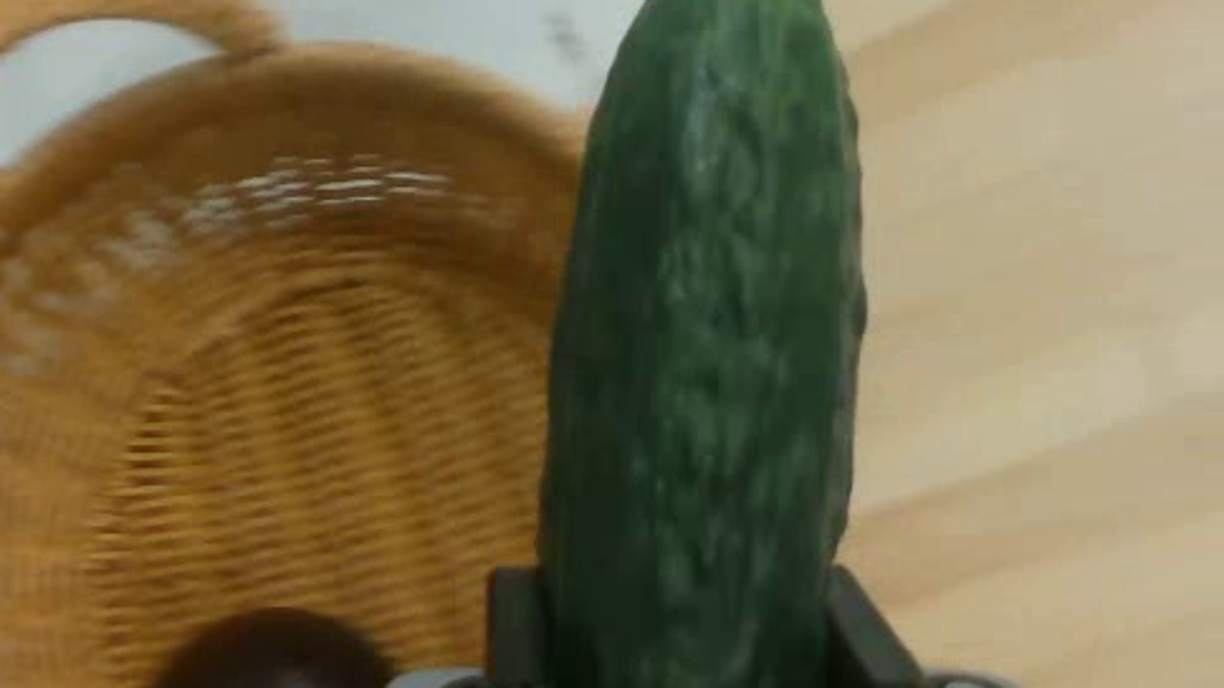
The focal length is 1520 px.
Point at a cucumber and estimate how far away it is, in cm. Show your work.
Position in the image: (709, 322)
Opposite edges: (549, 381), (852, 403)
Apparent size = √((852 − 549)² + (403 − 381)²) = 304 px
True size ≈ 3.2 cm
Distance = focal length × true size ÷ apparent size = 1520 × 3.2 ÷ 304 = 16.0 cm
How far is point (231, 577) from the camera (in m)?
0.448
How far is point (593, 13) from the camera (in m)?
0.444
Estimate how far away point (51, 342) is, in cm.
45.6
